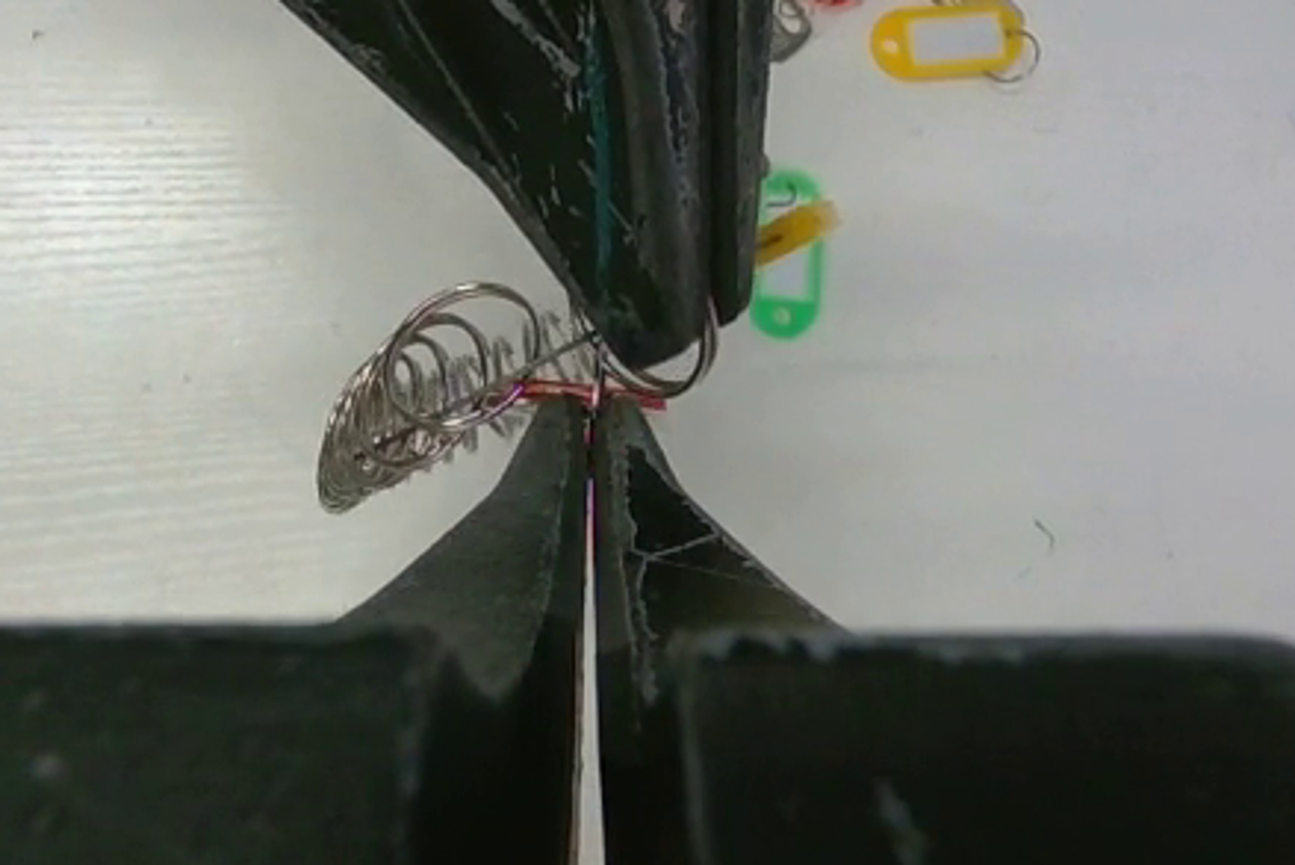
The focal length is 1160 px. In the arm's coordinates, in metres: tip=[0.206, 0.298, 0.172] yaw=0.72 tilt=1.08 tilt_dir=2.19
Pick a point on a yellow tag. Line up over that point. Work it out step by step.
Yellow tag: at (892, 39)
Spot straight below the gripper: (475, 457)
Offset right in the image ≈ 0.123 m
Offset up in the image ≈ 0.126 m
Image right, in the arm's axes = (cos(yaw), sin(yaw)) = (cos(0.72), sin(0.72)) = (0.752, 0.659)
Image up, in the arm's axes = (-sin(yaw), cos(yaw)) = (-0.659, 0.752)
Move = offset right × image right + offset up × image up = 0.123 × (0.752, 0.659) + 0.126 × (-0.659, 0.752) = (0.009, 0.176) m
Goal = tip + move = (0.206, 0.298) + (0.009, 0.176) = (0.215, 0.474) m
Distance to move = √(0.009² + 0.176²) = 0.176 m
Lined up before moving (within 0.02 m)? 0.176 ≥ 0.02, so no
